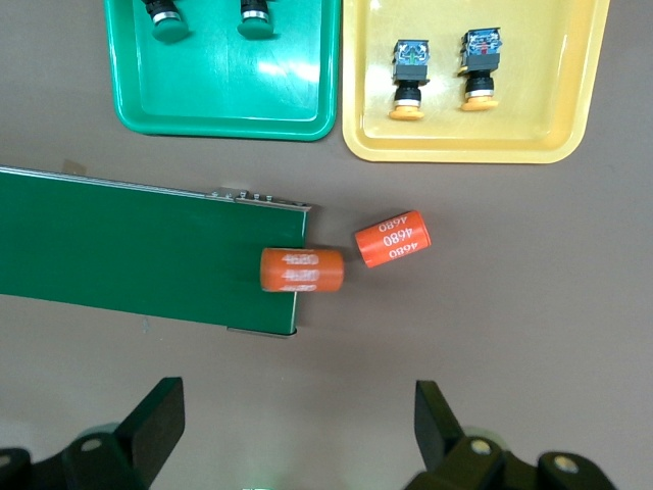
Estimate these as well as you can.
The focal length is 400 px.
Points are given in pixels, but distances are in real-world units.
**Distance, the spot at (493, 215) to the spot at (97, 127)? Use a full sentence.**
The 3D distance between the spot at (493, 215) and the spot at (97, 127) comes to 49.6 cm.

**Please report the distance between the lens and the spot at (512, 77). Use a full sentence.**
The spot at (512, 77) has a depth from the camera of 43.8 cm.

**How far away from the viewer does the spot at (393, 201) sit? Use a full sentence.**
The depth of the spot at (393, 201) is 48.6 cm.

**What distance is the spot at (493, 215) from the camera at? Use a full sentence.**
The photo places the spot at (493, 215) at a depth of 48.3 cm.

**What is the distance between the camera and the spot at (595, 270)? Use a full sentence.**
Seen from the camera, the spot at (595, 270) lies at a depth of 49.5 cm.

**Length of the straight line joining the spot at (300, 154) and the spot at (58, 257)? Use a full sentence.**
Taking depth into account, the spot at (300, 154) and the spot at (58, 257) are 30.4 cm apart.

**Distance between the spot at (393, 201) and the spot at (512, 77) please
Use a full sentence.**
In the real scene, the spot at (393, 201) and the spot at (512, 77) are separated by 19.1 cm, point to point.

